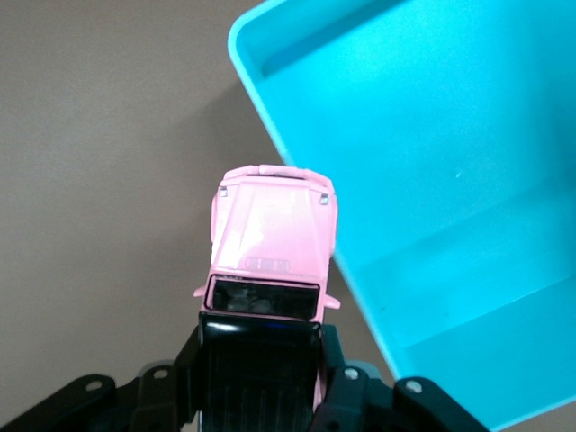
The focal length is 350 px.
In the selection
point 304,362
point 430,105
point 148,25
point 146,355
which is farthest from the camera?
point 146,355

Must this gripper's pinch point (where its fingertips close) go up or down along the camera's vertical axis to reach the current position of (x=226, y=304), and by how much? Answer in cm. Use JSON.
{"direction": "up", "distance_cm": 2.7}

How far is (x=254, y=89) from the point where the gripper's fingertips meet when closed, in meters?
0.121

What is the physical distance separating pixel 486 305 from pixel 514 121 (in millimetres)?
172

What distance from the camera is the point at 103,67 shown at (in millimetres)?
258

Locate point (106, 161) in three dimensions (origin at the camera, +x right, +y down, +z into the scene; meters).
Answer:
(-0.148, -0.045, 0.279)

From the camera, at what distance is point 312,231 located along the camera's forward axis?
0.135 meters

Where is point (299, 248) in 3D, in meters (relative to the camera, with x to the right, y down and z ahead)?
(0.004, 0.012, 0.135)

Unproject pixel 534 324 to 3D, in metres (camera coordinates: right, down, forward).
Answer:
(0.217, 0.095, 0.306)

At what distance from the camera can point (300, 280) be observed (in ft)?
0.439

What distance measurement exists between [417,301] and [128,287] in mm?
268

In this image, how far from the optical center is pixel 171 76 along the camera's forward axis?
261 mm

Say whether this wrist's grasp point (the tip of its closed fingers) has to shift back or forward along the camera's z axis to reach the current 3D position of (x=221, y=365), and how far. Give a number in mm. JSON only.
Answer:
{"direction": "back", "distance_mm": 37}

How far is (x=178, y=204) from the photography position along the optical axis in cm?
29.2

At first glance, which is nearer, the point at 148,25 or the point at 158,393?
the point at 158,393

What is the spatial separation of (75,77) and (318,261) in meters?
0.245

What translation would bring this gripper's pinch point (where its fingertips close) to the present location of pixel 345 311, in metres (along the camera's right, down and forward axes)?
(0.063, 0.030, 0.168)

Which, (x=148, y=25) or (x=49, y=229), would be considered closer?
(x=148, y=25)

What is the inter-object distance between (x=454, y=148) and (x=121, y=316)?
13.02 inches

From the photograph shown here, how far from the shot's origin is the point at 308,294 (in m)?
0.133

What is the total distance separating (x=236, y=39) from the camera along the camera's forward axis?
16.1 cm

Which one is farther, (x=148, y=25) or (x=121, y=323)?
(x=121, y=323)

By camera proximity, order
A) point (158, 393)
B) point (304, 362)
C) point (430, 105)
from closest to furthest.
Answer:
point (158, 393) < point (304, 362) < point (430, 105)

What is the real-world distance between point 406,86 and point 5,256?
36.5cm

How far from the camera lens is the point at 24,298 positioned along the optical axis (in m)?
0.312

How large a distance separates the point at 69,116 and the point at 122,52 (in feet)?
0.214

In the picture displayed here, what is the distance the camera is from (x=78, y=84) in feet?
0.855
